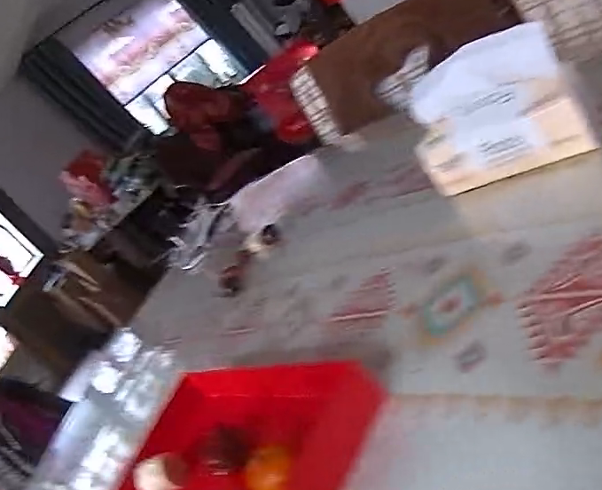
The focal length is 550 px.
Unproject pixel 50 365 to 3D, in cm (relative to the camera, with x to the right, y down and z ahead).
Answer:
(-245.1, 98.7, 478.1)

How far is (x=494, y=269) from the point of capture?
1.134 feet

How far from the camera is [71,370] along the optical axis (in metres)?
4.864

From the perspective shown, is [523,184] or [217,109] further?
[217,109]

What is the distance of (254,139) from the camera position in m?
4.057

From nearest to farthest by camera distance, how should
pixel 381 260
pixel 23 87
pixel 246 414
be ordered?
1. pixel 246 414
2. pixel 381 260
3. pixel 23 87

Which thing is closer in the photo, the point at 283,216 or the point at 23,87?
the point at 283,216

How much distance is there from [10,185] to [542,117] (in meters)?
5.739

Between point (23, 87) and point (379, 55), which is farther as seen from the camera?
point (23, 87)

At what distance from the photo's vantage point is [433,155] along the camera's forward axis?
43.9 centimetres

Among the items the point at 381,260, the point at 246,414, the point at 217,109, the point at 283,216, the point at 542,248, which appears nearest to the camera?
the point at 542,248

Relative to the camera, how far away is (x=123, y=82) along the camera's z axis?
19.906 feet

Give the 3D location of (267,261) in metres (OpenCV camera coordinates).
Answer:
(-0.041, 0.019, 0.672)

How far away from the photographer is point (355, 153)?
0.780m

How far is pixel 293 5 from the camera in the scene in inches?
116.84

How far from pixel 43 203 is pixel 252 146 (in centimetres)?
264.0

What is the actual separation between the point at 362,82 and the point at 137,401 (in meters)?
0.716

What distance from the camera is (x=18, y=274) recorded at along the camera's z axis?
4.957 m

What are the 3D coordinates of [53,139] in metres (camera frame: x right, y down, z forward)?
(-2.690, -1.270, 5.456)

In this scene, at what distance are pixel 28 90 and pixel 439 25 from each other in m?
5.716

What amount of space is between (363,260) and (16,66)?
19.531 feet

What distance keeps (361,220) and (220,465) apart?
0.977ft

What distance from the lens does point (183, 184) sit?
3.799 meters
